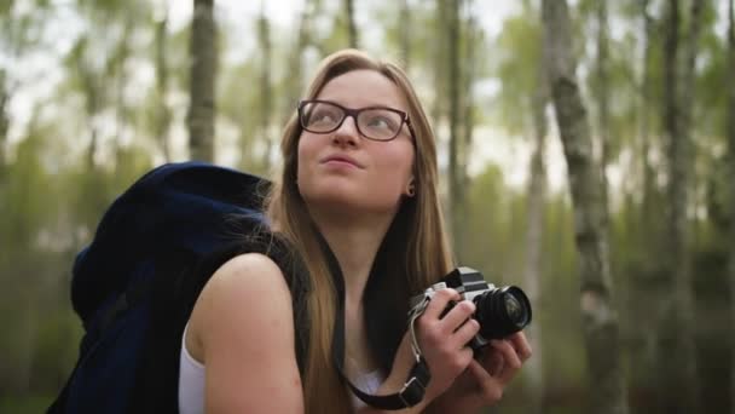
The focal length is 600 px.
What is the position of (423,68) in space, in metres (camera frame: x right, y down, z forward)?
(1.68, -4.14, 17.86)

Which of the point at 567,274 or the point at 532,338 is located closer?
the point at 532,338

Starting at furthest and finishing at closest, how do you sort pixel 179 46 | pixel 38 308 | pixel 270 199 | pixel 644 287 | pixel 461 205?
pixel 38 308
pixel 179 46
pixel 644 287
pixel 461 205
pixel 270 199

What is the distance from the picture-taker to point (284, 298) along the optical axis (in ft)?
4.79

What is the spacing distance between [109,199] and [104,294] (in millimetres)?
17140

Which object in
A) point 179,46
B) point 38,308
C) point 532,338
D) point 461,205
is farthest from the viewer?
point 38,308

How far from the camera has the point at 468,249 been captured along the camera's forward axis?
68.3ft

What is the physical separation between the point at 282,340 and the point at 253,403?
0.15 metres

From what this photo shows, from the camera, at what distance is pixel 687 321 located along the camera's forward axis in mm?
9703

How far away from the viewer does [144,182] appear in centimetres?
167

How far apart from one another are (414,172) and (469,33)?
39.2 ft

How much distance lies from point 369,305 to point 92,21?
18124 millimetres

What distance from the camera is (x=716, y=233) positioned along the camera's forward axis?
1495 centimetres

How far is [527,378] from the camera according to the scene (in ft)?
45.7

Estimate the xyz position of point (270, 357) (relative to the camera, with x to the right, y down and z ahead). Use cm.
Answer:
(-23, 35, 138)

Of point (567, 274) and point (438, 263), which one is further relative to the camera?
point (567, 274)

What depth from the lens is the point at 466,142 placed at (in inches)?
539

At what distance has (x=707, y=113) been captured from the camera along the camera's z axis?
51.2 ft

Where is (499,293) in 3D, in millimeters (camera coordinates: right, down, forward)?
(372, 243, 1680)

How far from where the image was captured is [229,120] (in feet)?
73.2

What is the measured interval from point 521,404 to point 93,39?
1605 centimetres

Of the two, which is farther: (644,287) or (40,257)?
(40,257)

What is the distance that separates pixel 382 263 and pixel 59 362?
23738 millimetres
